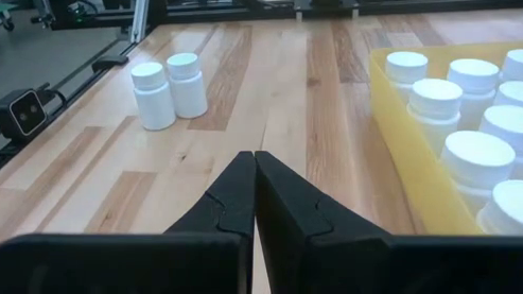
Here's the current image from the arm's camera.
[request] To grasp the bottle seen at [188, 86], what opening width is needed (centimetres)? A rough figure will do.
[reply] 4 centimetres
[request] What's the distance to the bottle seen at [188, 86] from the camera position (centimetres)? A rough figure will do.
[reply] 39 centimetres
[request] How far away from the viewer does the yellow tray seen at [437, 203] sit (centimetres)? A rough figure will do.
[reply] 22 centimetres
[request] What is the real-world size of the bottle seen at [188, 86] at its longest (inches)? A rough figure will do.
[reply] 3 inches
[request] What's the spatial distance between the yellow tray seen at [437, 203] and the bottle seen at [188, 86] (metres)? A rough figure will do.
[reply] 0.26 metres
